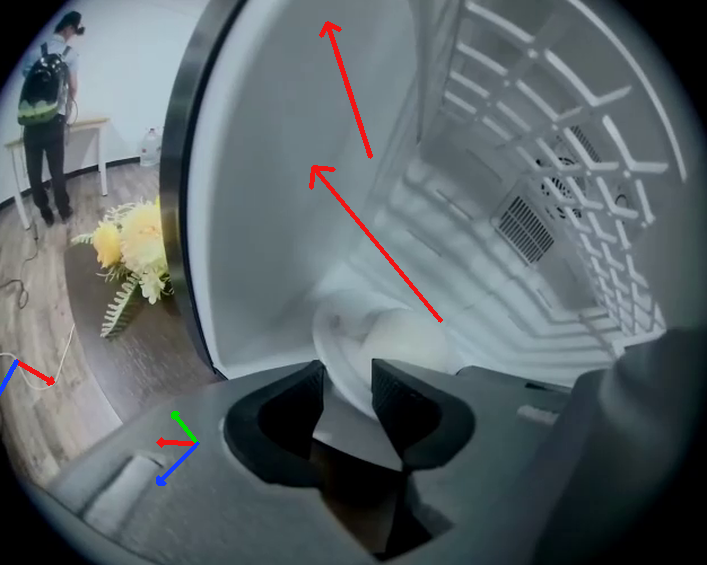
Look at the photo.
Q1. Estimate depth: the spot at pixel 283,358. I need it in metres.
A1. 0.102

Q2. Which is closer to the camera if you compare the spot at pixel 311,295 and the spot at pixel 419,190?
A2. spot at pixel 311,295

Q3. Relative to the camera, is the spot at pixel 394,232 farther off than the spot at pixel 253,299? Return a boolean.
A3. True

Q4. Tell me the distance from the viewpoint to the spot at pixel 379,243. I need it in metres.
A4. 0.229

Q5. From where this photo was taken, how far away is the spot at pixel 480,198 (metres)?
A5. 0.165

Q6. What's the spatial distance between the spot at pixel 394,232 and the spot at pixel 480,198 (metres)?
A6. 0.117

